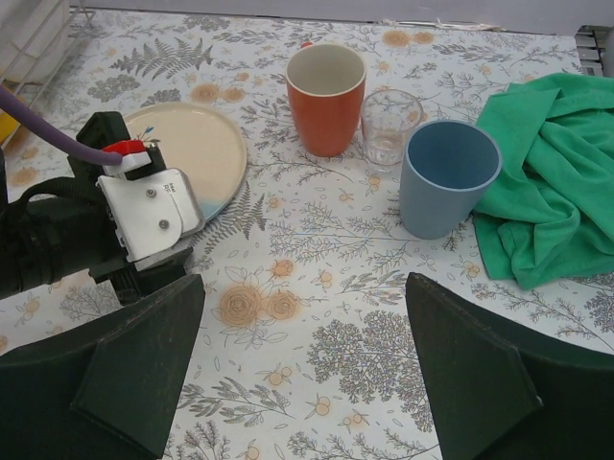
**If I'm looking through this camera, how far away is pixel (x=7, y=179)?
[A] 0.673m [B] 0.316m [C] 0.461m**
[C]

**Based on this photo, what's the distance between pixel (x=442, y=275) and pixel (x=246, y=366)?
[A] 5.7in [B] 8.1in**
[B]

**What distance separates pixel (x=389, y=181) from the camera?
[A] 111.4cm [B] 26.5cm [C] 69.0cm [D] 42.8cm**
[D]

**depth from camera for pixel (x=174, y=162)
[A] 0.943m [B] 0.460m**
[B]

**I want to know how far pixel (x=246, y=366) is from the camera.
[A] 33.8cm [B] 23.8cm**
[A]

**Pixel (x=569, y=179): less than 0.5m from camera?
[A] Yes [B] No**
[A]

